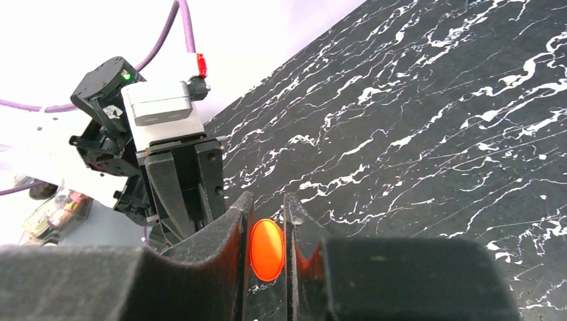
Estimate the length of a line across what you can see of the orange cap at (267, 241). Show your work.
True size: about 3.0 cm
Edges: (267, 219), (267, 281)
Apparent size = 281 - 219 = 62 px
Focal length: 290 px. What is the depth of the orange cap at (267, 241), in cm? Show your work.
Depth = focal length * true size / apparent size = 290 * 3.0 / 62 = 14.0 cm
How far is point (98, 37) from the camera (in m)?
0.594
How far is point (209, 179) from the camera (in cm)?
25.8
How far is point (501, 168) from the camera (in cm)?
33.3
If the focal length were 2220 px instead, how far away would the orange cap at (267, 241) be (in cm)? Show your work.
Depth = focal length * true size / apparent size = 2220 * 3.0 / 62 = 107.4 cm
